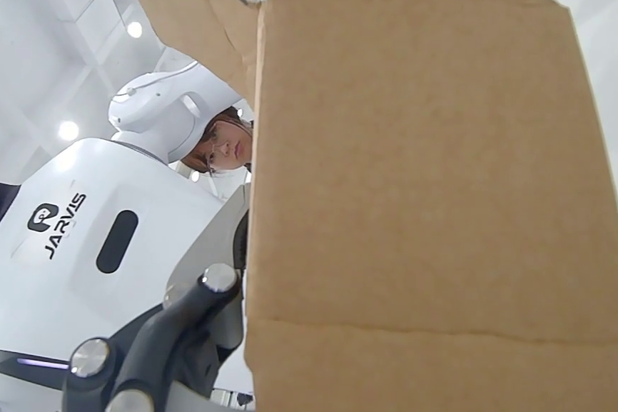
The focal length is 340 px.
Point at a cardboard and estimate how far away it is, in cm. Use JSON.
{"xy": [462, 407], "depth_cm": 4.9}
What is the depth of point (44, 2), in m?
4.281
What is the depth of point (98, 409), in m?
0.062
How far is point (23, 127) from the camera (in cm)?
415.5
